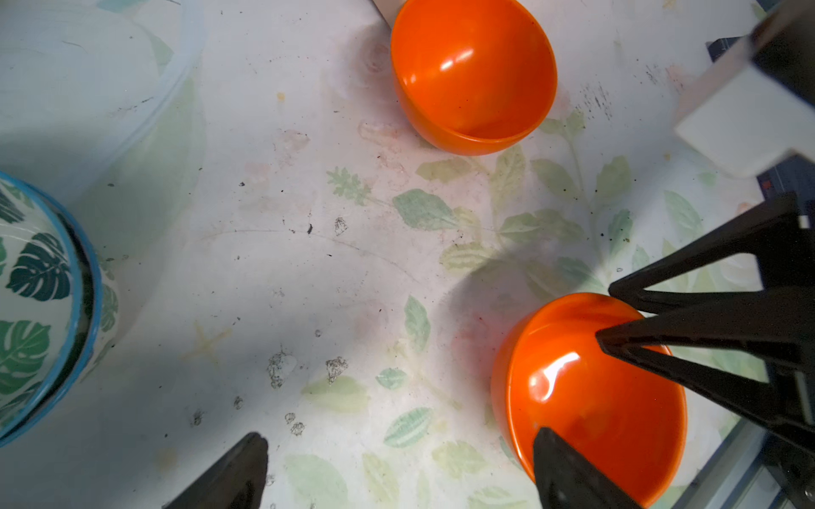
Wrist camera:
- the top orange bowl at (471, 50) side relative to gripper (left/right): Right.
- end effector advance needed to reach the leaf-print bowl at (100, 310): 0.04 meters.
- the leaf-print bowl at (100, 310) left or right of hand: Left.
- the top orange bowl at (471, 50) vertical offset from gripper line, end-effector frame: Up: 0.13 meters.
